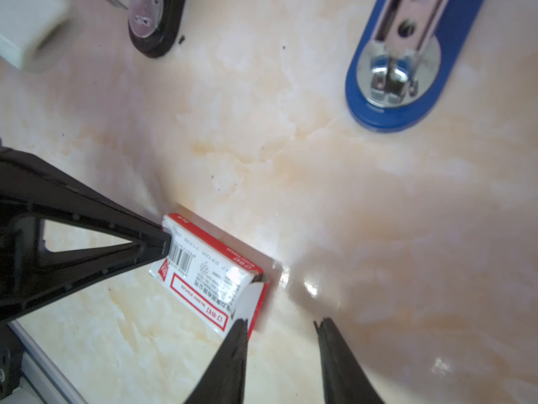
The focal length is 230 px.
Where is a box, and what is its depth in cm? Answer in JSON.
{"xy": [217, 282], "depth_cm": 12.2}
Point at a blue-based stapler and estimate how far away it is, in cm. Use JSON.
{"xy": [410, 45], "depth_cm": 6.8}
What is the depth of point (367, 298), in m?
0.103
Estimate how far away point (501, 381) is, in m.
0.086
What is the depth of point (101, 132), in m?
0.171
